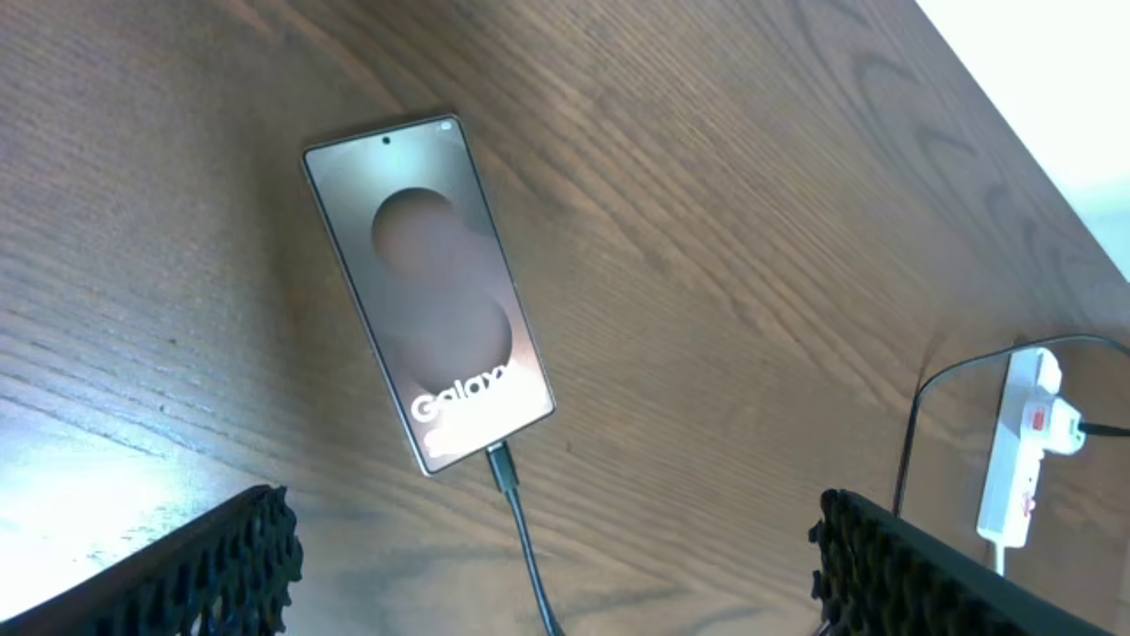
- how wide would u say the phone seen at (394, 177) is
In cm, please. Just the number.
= 7.5
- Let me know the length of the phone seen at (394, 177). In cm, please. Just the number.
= 16.0
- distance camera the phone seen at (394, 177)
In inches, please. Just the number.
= 10.5
